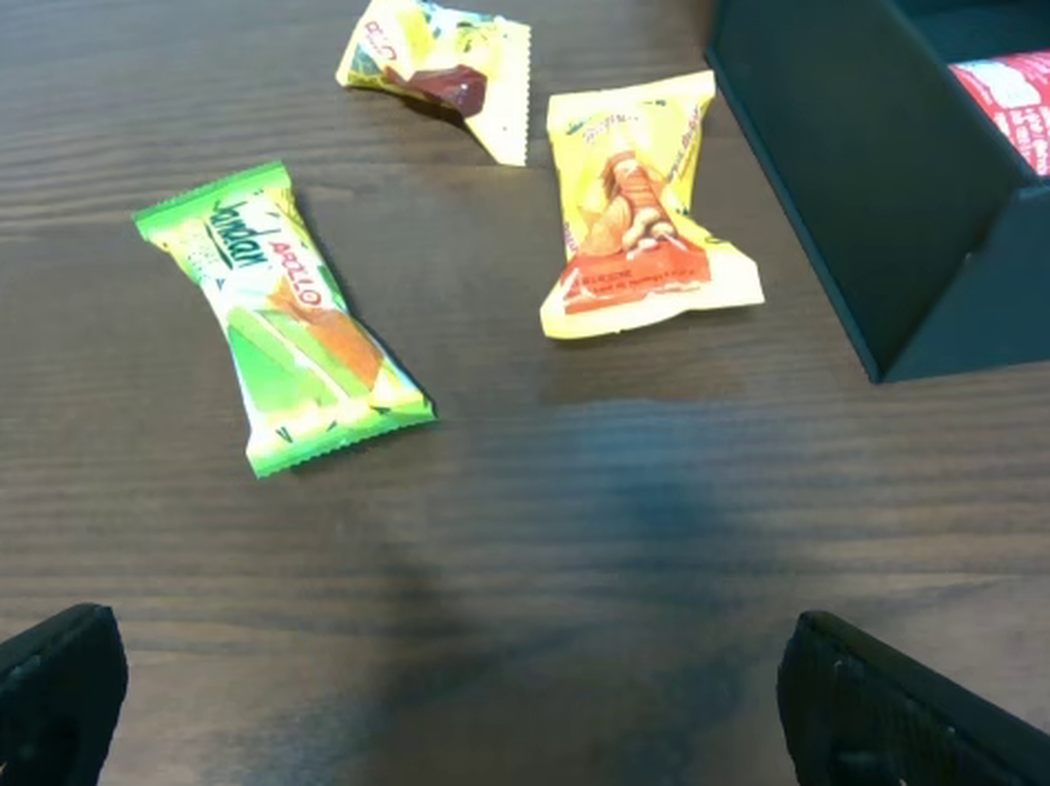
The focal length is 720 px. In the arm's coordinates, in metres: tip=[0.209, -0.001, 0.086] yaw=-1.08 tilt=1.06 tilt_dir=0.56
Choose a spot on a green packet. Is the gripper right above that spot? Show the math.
Green packet: at (331, 393)
Where the gripper would land: (487, 758)
Offset right in the picture: about -0.043 m
Offset up in the picture: about 0.094 m
Picture right, in the arm's axes = (cos(yaw), sin(yaw)) = (cos(-1.08), sin(-1.08)) = (0.471, -0.882)
Picture up, in the arm's axes = (-sin(yaw), cos(yaw)) = (0.882, 0.471)
Move = offset right * picture right + offset up * picture up = -0.043 * (0.471, -0.882) + 0.094 * (0.882, 0.471) = (0.063, 0.082) m
New position = tip + move = (0.209, -0.001) + (0.063, 0.082) = (0.272, 0.081) m
Distance to move = sqrt(0.063^2 + 0.082^2) = 0.103 m
Lined up (within 0.02 m)? 0.103 >= 0.02, so no
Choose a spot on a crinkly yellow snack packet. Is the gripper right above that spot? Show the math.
Crinkly yellow snack packet: at (444, 56)
Where the gripper would land: (487, 758)
Offset right in the picture: about -0.009 m
Offset up in the picture: about 0.250 m
Picture right, in the arm's axes = (cos(yaw), sin(yaw)) = (cos(-1.08), sin(-1.08)) = (0.471, -0.882)
Picture up, in the arm's axes = (-sin(yaw), cos(yaw)) = (0.882, 0.471)
Move = offset right * picture right + offset up * picture up = -0.009 * (0.471, -0.882) + 0.250 * (0.882, 0.471) = (0.216, 0.126) m
New position = tip + move = (0.209, -0.001) + (0.216, 0.126) = (0.425, 0.125) m
Distance to move = sqrt(0.216^2 + 0.126^2) = 0.250 m
Lined up (within 0.02 m)? 0.250 >= 0.02, so no
